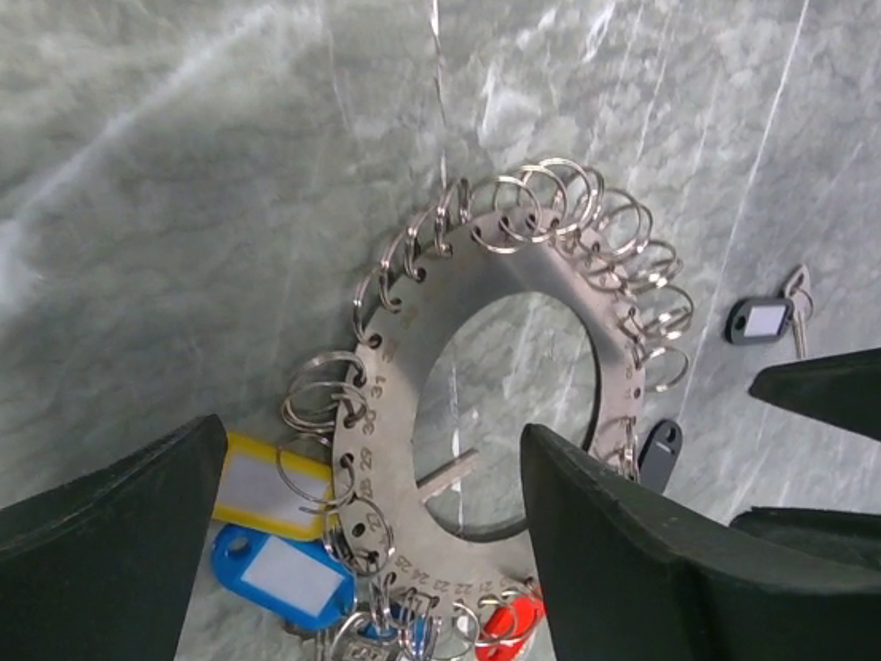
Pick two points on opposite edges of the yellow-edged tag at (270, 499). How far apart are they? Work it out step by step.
Physical span ≈ 2.3 cm
Edges: (263, 531), (283, 450)
Span in pixels = √((283 − 263)² + (531 − 450)²) = 83 px
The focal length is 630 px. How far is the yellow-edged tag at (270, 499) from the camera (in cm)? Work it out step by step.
Depth = focal length × physical span / span in pixels = 630 × 2.3 / 83 = 17.5 cm
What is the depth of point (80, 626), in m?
0.09
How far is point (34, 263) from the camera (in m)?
0.13
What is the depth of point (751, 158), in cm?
25.6
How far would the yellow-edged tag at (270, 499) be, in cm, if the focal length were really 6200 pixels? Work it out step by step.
Depth = focal length × physical span / span in pixels = 6200 × 2.3 / 83 = 171.8 cm
